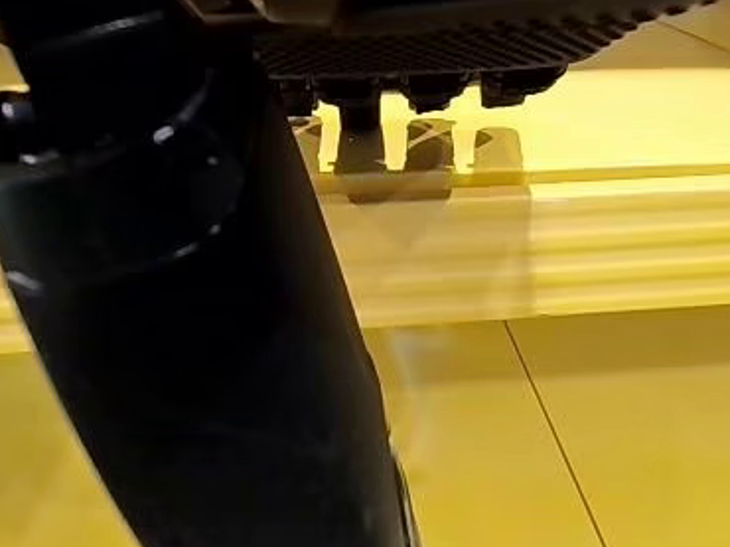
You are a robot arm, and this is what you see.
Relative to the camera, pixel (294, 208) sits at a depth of 0.07 m.
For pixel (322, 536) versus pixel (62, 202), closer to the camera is pixel (62, 202).
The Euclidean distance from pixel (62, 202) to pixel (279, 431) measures 0.03 m.
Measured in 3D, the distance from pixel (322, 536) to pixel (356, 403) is 0.02 m.
